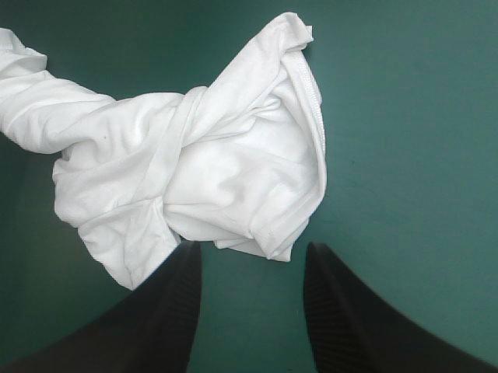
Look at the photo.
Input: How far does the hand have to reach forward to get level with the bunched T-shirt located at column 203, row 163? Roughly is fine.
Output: 22 cm
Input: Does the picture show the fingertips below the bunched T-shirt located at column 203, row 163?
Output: Yes
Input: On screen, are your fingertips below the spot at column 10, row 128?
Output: Yes
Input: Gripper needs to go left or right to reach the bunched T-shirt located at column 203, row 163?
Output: Left
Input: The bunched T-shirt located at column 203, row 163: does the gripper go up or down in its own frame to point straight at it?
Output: Down
